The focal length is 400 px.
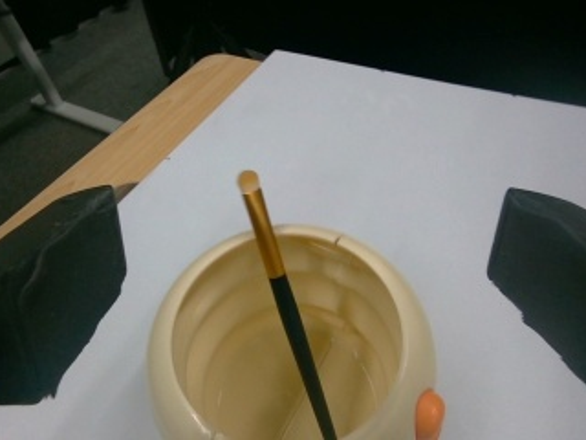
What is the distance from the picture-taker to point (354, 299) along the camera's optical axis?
0.190m

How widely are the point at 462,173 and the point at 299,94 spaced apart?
175mm

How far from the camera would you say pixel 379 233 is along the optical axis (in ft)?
0.931

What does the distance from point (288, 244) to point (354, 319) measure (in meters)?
0.062

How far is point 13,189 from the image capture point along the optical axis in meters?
1.276

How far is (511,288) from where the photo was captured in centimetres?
8.7

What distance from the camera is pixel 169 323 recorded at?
0.139 meters

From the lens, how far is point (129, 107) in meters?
1.518

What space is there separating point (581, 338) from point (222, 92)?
1.390 ft

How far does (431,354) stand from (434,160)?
22.5 cm

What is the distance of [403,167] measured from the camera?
0.324 meters

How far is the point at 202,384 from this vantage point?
19.3 cm

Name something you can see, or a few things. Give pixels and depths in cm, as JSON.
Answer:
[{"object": "small orange knob", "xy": [431, 411], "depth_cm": 12.2}, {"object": "pot", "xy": [211, 338], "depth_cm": 19.4}]

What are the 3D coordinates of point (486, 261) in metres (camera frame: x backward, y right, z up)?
(-0.264, 0.126, -0.027)

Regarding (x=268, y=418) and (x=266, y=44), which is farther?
(x=266, y=44)

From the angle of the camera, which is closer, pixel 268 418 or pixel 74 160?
pixel 268 418

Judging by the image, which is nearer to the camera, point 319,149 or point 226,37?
point 319,149

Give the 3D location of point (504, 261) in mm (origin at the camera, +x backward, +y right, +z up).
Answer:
(-88, 46, -9)
